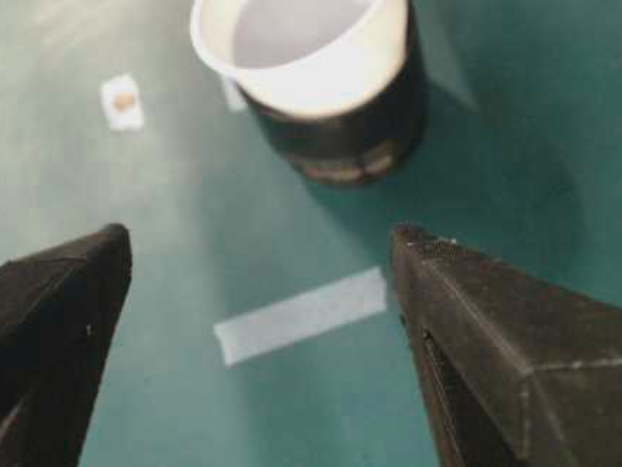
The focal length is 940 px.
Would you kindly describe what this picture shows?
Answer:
A dark cup with a white rim stands on a green surface with pieces of white tape, seen between two black gripper fingers.
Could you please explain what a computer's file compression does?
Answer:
It reduces the amount of storage space that a file takes up.
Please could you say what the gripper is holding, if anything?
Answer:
It isn't holding anything.
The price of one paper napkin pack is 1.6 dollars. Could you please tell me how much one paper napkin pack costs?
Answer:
One paper napkin pack costs 1.6 dollars.
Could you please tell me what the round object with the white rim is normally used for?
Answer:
It is a cup, normally used for holding drinks.
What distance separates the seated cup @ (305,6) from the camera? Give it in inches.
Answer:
14.6 in
